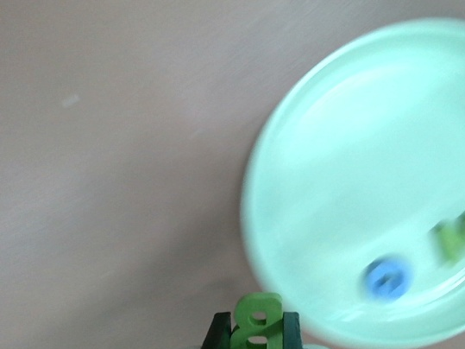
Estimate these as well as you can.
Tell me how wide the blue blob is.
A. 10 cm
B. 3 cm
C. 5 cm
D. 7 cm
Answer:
B. 3 cm
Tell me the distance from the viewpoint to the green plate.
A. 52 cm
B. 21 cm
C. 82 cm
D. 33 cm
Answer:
B. 21 cm
